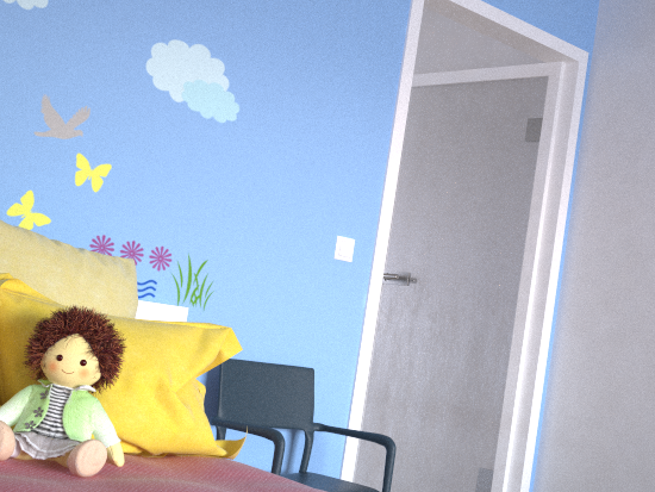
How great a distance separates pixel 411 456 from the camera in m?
4.68

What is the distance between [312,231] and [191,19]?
31.5 inches

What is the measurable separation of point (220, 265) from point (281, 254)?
0.78ft

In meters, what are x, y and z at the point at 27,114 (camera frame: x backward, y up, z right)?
(-2.90, 0.35, -0.81)

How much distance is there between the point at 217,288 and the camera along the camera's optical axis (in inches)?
130

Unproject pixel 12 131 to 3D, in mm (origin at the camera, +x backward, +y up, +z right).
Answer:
(-2875, 307, -844)

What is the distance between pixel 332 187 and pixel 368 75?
0.42 m

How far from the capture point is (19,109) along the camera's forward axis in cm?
289

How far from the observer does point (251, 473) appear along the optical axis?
7.67ft

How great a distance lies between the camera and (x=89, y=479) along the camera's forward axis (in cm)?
200

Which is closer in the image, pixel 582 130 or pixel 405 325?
pixel 582 130

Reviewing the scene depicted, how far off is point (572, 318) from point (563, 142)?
74 centimetres

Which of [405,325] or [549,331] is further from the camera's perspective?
[405,325]

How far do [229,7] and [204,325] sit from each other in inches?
45.4

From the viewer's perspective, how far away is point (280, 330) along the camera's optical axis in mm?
3466

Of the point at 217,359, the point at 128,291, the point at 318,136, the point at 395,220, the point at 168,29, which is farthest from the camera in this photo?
the point at 395,220

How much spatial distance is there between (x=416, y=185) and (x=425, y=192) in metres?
0.08

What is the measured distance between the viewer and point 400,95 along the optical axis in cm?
375

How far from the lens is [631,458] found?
399 centimetres

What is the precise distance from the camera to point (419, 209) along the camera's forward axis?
4.89 m

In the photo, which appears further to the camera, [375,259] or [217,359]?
[375,259]

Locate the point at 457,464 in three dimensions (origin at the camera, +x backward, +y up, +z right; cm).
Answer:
(-449, -93, 56)

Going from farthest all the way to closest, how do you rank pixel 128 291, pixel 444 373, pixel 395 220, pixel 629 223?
pixel 395 220
pixel 444 373
pixel 629 223
pixel 128 291
